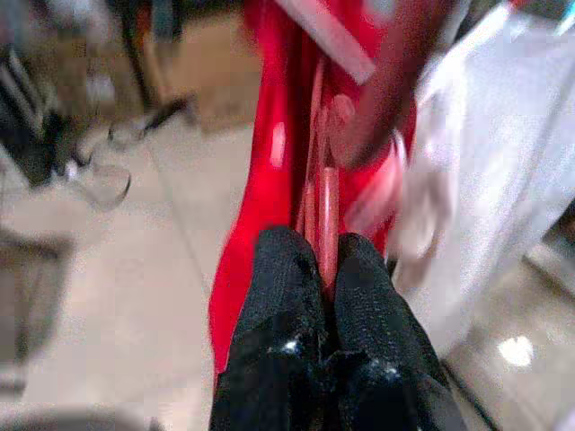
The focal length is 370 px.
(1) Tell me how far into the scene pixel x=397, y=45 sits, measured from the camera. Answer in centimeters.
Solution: 7 cm
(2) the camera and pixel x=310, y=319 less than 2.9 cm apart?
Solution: no
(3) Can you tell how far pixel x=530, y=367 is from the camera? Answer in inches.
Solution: 35 in
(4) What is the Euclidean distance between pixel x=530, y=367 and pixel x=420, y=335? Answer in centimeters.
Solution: 106 cm
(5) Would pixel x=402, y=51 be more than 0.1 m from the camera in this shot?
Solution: no
